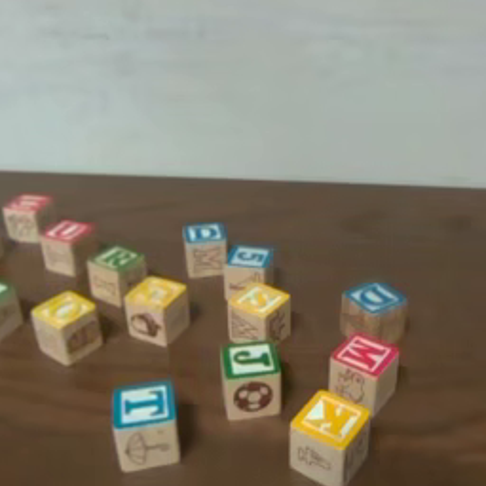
Q1. Can you estimate how wide the yellow block at <333, 418> actually is?
A1. About 28mm.

Q2. How far are the yellow block at <333, 418> and the blue-lettered cube at <374, 304> from each other?
A2. About 103mm.

Q3. Report the depth value at the blue-lettered cube at <374, 304>.
A3. About 383mm.

